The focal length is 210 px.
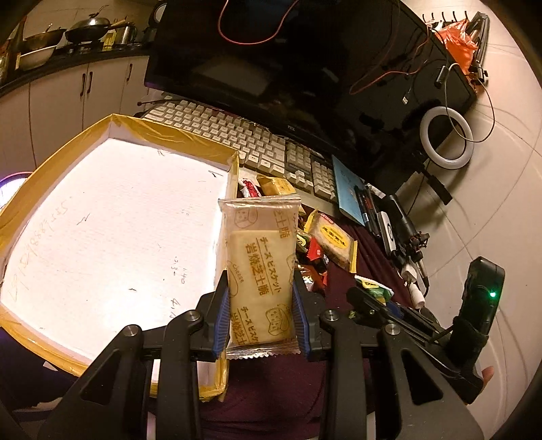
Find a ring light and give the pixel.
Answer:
(445, 142)

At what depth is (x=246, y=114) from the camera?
15.72 inches

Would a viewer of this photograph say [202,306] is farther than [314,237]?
No

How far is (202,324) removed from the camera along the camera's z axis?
0.237ft

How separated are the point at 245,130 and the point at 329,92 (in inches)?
7.41

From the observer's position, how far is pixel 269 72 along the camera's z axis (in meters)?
0.327

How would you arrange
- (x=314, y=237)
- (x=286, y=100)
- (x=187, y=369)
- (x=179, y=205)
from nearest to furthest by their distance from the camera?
(x=187, y=369)
(x=179, y=205)
(x=314, y=237)
(x=286, y=100)

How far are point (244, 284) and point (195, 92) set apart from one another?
421 millimetres

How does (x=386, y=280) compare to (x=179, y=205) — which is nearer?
(x=179, y=205)

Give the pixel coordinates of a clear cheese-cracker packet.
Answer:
(259, 271)

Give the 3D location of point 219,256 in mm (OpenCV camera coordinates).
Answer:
(-41, 34, 202)

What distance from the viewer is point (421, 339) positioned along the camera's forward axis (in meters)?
0.104

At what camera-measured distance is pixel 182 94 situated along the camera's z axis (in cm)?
36.2

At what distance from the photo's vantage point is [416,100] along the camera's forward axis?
0.977ft

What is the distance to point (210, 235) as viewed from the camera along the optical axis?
0.221 metres

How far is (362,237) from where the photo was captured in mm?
361

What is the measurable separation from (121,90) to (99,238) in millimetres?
1380

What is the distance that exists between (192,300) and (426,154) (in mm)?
520

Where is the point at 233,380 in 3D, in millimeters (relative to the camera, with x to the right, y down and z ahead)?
(-22, 127, 129)
